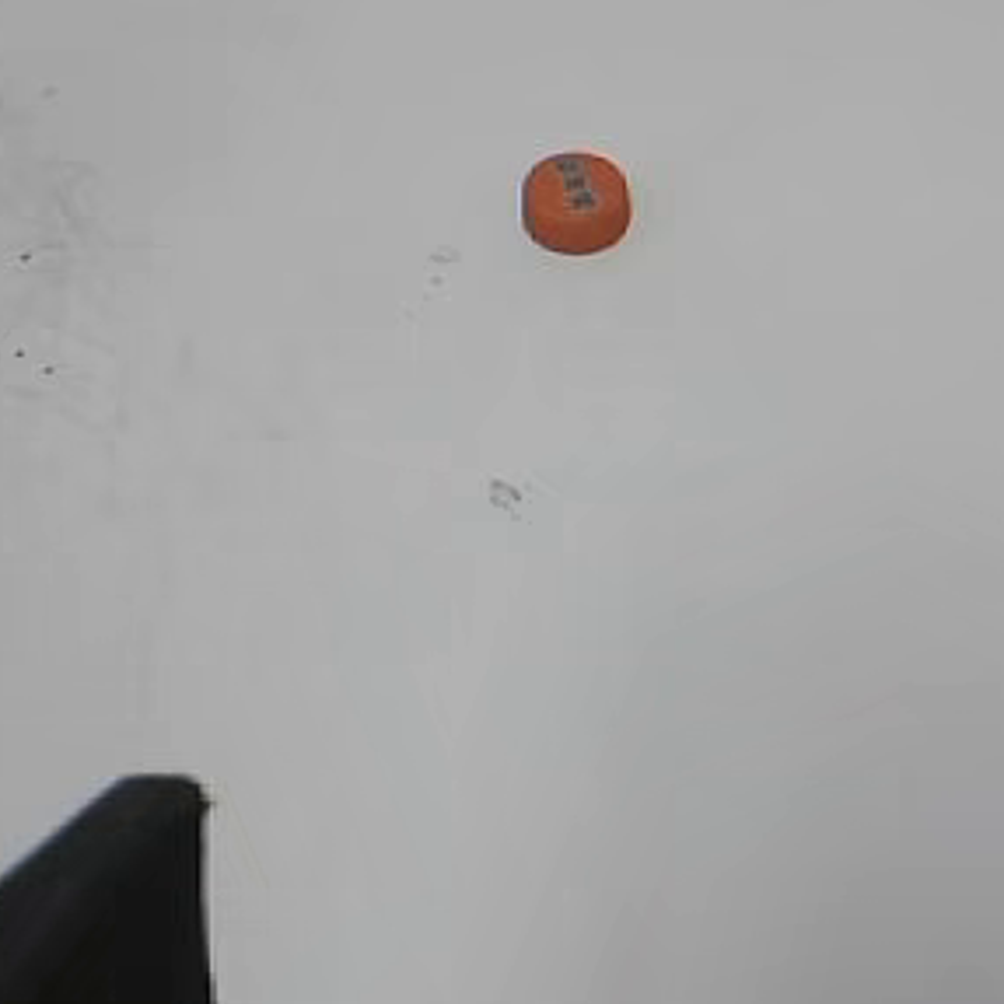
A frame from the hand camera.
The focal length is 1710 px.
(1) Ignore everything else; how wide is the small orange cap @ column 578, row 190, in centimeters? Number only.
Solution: 2.8
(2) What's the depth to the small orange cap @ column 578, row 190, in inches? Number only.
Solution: 18.1
